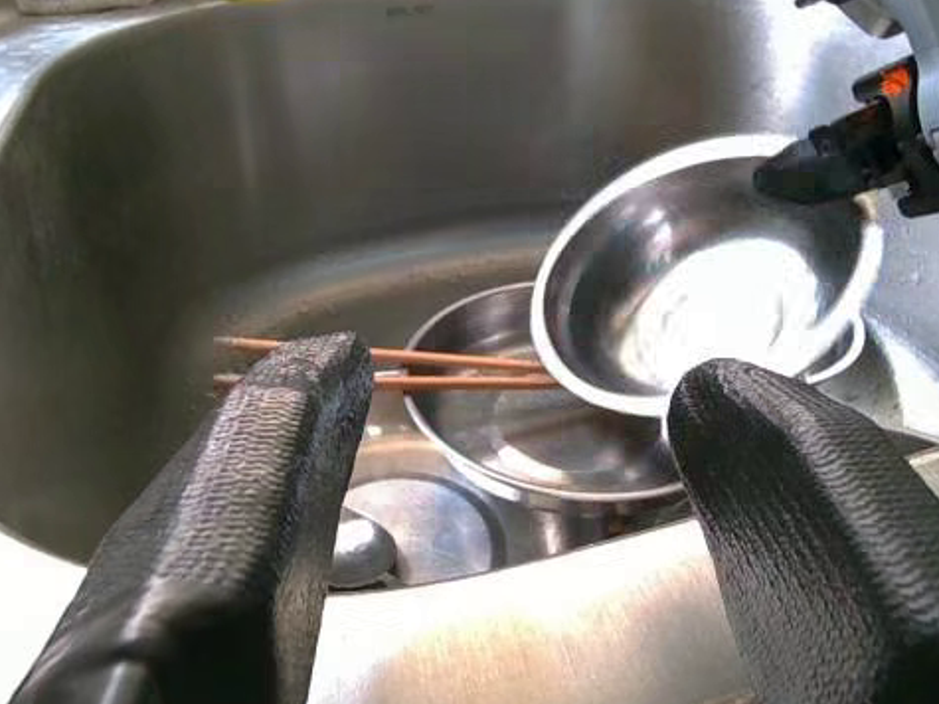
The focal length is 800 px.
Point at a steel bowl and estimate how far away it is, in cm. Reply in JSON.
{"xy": [684, 267], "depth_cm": 38.6}
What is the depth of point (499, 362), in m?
0.408
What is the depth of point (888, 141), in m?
0.291
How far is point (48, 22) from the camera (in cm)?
41.8
